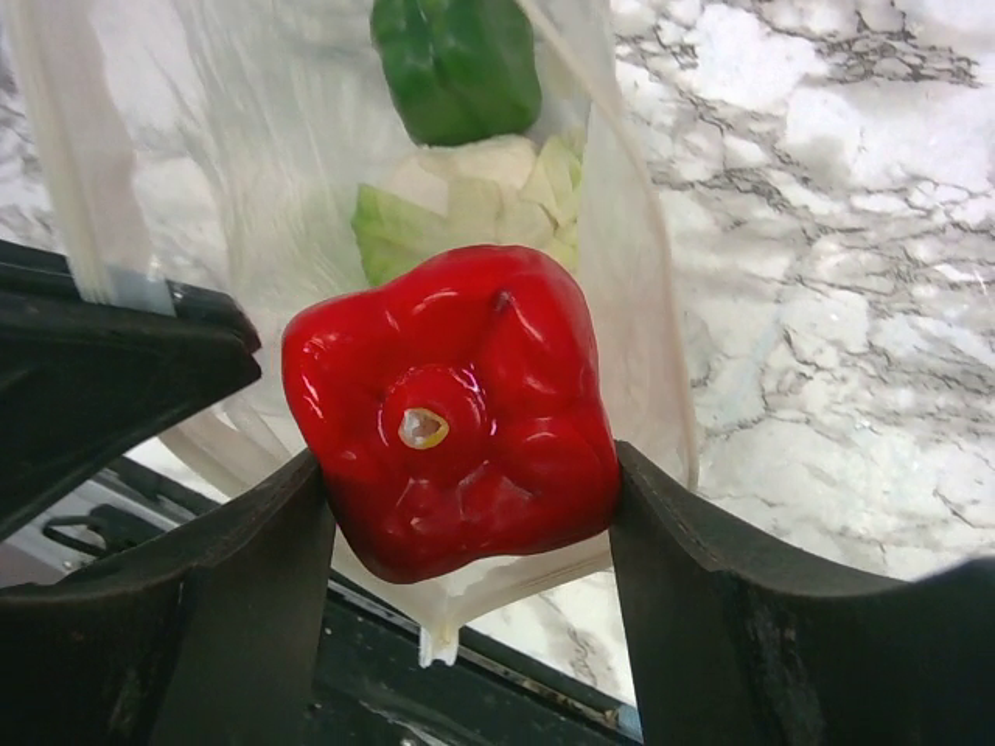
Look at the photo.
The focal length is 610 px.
lens-to-red pepper at pixel [440, 387] distance (mm): 121
true width of the red pepper at pixel [440, 387] (mm): 60
